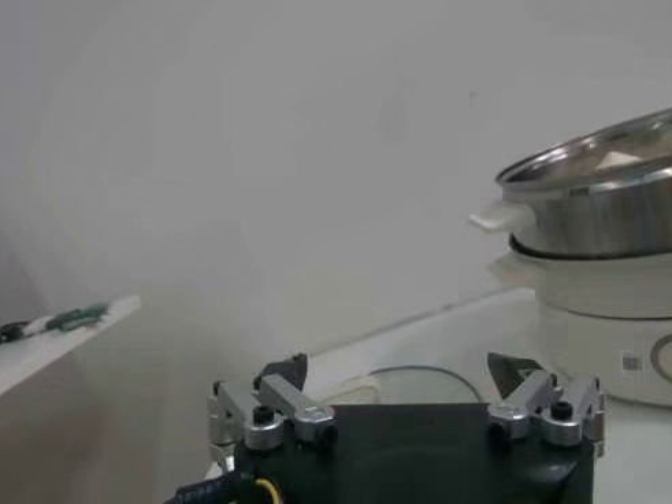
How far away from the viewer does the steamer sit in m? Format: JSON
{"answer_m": 0.300}

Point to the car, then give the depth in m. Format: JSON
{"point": null, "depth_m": null}

